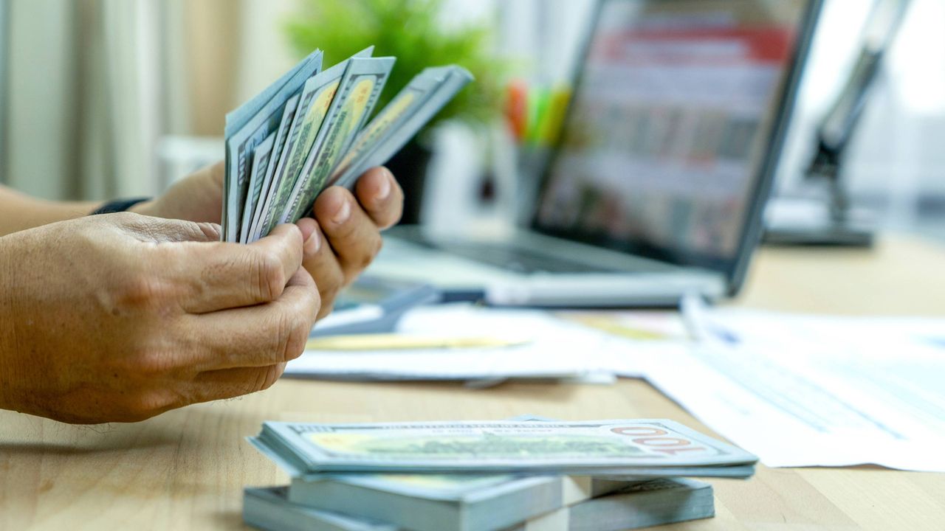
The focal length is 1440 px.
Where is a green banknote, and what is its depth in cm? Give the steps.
Position in the image: (497, 446)
Edge pixels: (255, 442), (754, 457)
Apparent size = √((754 − 255)² + (457 − 442)²) = 499 px
True size ≈ 16.0 cm
Depth = focal length × true size / apparent size = 1440 × 16.0 / 499 = 46.2 cm
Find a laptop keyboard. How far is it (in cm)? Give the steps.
Position in the image: (519, 259)
Edge pixels: (426, 244), (611, 272)
Apparent size = √((611 − 426)² + (272 − 244)²) = 187 px
True size ≈ 12.3 cm
Depth = focal length × true size / apparent size = 1440 × 12.3 / 187 = 94.7 cm
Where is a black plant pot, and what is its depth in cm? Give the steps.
Position in the image: (411, 178)
Edge pixels: (410, 224), (413, 141)
Apparent size = √((413 − 410)² + (224 − 141)²) = 83 px
True size ≈ 6.5 cm
Depth = focal length × true size / apparent size = 1440 × 6.5 / 83 = 112.8 cm
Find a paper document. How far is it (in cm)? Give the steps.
Position in the image: (472, 361)
Edge pixels: (286, 369), (617, 341)
Apparent size = √((617 − 286)² + (369 − 341)²) = 332 px
True size ≈ 15.5 cm
Depth = focal length × true size / apparent size = 1440 × 15.5 / 332 = 67.2 cm
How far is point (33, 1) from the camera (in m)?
1.194
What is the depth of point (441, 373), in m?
0.634
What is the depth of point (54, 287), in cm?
48.3
